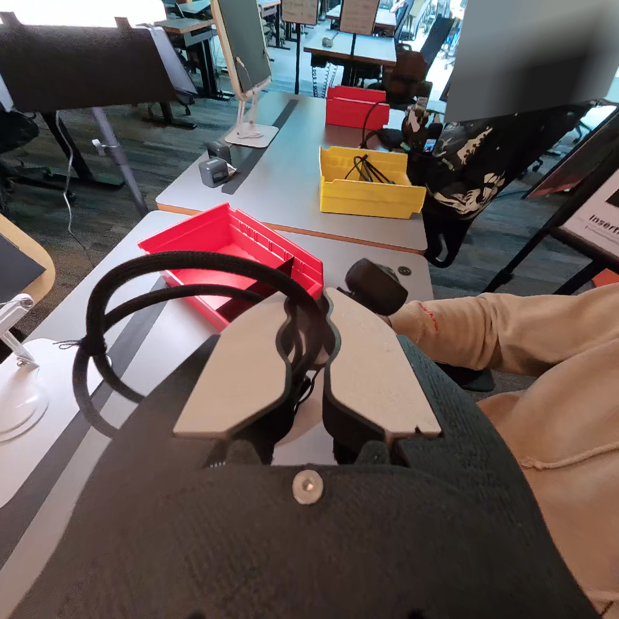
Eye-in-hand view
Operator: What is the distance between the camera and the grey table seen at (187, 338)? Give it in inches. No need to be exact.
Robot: The camera is 19 in from the grey table seen at (187, 338).
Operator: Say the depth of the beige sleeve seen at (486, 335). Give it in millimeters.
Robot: Roughly 427 mm.
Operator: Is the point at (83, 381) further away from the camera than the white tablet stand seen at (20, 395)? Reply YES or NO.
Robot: NO
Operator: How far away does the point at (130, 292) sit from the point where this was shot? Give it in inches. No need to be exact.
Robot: That's 21 in.
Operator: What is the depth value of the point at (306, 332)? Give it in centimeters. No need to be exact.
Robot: About 14 cm.
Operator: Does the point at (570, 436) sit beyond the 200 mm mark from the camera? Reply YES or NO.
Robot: YES
